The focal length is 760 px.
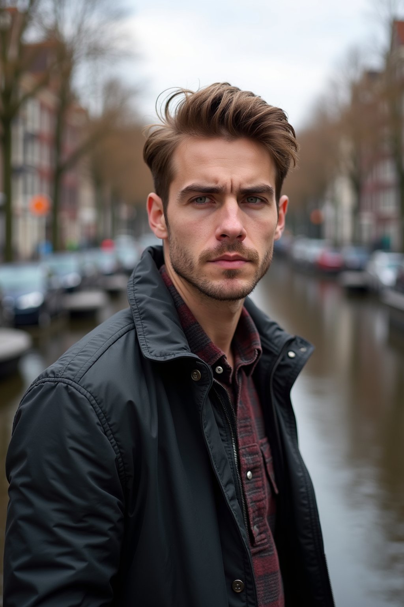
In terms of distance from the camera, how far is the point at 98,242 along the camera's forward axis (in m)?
53.8

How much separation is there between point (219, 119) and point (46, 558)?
1.16 m

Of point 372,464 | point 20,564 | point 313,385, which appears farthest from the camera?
point 313,385

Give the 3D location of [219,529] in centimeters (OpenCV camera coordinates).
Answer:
(4, 56, 189)

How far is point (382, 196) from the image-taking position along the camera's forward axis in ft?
221

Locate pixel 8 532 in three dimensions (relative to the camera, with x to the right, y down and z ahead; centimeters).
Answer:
(-42, 50, 166)

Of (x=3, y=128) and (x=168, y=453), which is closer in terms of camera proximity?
(x=168, y=453)

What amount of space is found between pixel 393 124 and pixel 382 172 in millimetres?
36583

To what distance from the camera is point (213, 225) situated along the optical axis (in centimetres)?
206

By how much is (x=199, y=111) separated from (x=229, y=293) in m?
0.49

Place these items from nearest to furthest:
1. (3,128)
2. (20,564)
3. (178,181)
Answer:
(20,564), (178,181), (3,128)

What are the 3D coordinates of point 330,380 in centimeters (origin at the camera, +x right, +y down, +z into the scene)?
(184, 111, 1095)

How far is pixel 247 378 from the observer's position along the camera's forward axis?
91.7 inches

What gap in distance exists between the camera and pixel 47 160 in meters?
60.7

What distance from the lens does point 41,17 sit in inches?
874

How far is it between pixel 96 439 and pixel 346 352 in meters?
12.3

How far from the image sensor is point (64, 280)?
71.8 ft

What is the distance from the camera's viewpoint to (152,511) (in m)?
1.75

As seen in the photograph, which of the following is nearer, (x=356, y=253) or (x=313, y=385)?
(x=313, y=385)

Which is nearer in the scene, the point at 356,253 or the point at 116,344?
the point at 116,344

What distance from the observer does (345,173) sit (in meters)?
46.7

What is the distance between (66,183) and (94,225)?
11.9 m

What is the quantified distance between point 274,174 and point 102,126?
31899 mm
